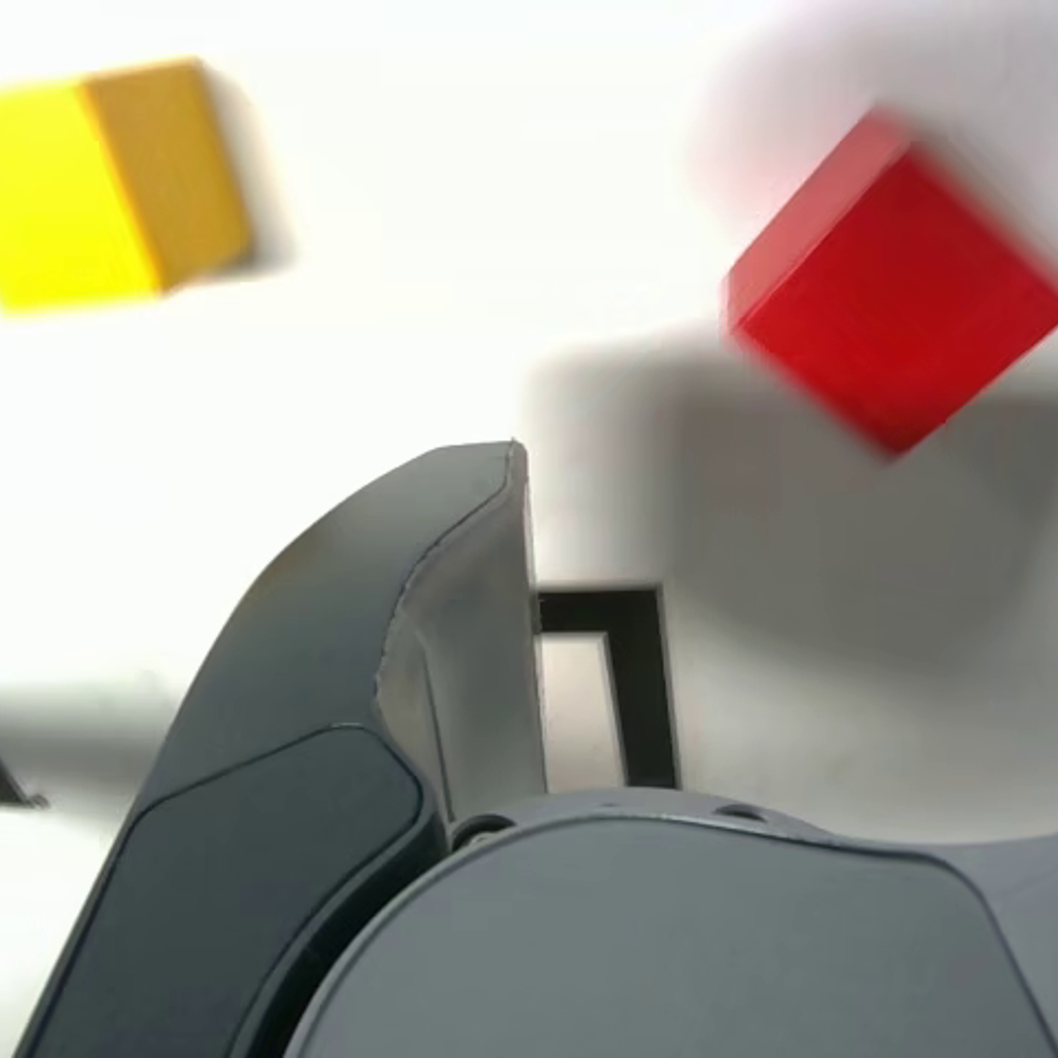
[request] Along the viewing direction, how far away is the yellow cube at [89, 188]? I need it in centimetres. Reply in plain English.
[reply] The camera is separated from the yellow cube at [89, 188] by 15.7 cm.
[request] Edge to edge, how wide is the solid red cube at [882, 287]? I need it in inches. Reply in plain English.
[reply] The span of the solid red cube at [882, 287] from edge to edge is 1.9 in.
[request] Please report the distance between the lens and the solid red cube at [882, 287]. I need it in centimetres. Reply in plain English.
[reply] The solid red cube at [882, 287] lies at roughly 13.8 cm from the camera.
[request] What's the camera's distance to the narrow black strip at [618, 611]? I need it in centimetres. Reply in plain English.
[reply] The camera sees the narrow black strip at [618, 611] at a depth of 23.7 cm.
